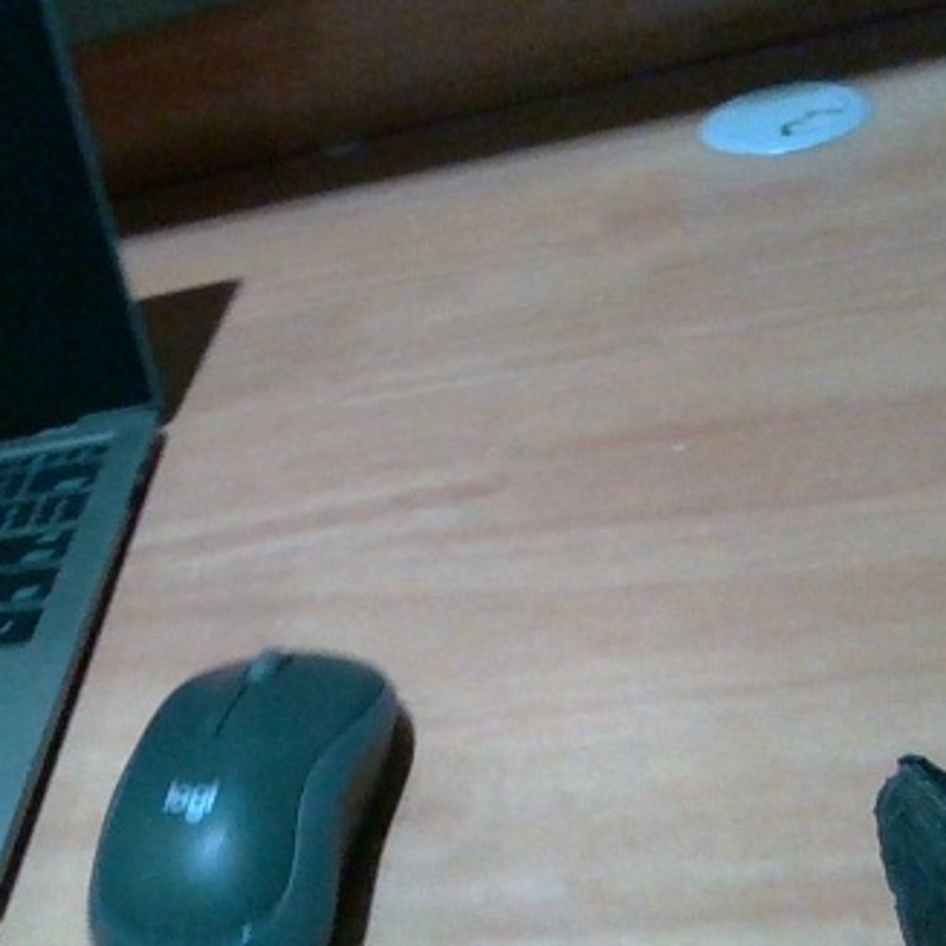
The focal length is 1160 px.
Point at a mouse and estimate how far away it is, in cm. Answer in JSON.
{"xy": [247, 831], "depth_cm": 22.5}
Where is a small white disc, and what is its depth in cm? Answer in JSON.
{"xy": [785, 120], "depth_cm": 47.5}
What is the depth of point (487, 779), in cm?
26.2
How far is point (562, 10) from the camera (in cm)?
54.2
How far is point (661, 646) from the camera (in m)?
0.28
